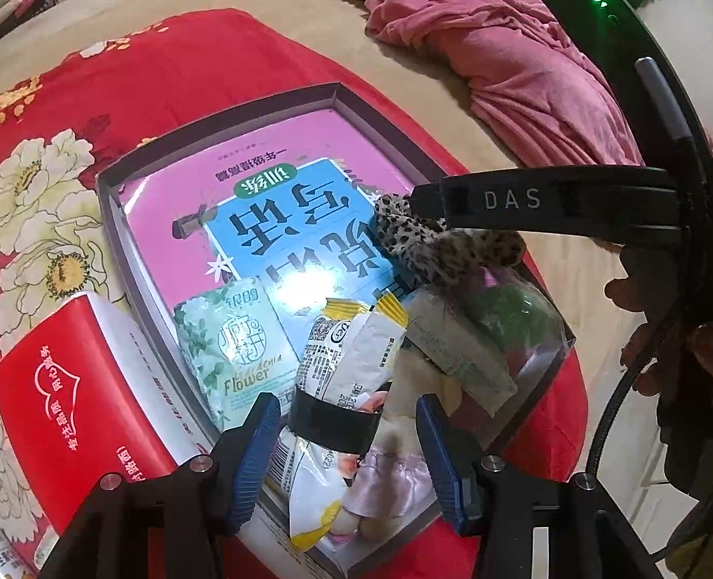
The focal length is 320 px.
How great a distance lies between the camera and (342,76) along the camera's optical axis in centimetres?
32.5

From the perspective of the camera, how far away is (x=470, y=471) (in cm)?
7.2

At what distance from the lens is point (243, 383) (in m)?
0.144

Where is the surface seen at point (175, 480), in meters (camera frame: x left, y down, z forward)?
(0.045, 0.046, 0.060)

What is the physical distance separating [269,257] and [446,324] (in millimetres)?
118

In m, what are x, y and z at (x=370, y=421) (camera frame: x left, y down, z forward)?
(-0.006, 0.056, 0.129)

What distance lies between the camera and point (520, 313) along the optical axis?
188 mm

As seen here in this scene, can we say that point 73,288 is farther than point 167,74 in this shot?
No

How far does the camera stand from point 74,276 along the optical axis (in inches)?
6.51

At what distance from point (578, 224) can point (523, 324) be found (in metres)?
0.125

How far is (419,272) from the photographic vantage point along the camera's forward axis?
196 mm

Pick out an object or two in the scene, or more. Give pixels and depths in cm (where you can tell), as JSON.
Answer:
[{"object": "green tissue pack", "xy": [232, 345], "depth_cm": 14.8}, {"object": "shallow grey box", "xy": [111, 203], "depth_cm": 17.7}, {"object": "red tissue box", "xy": [84, 393], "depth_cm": 7.9}, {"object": "red flowered blanket", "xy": [43, 114]}]

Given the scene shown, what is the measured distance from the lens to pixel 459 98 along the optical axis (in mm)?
390

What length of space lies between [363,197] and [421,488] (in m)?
0.204

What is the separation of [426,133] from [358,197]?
5.15 inches

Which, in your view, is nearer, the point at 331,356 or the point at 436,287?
the point at 331,356

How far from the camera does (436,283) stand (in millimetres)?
184
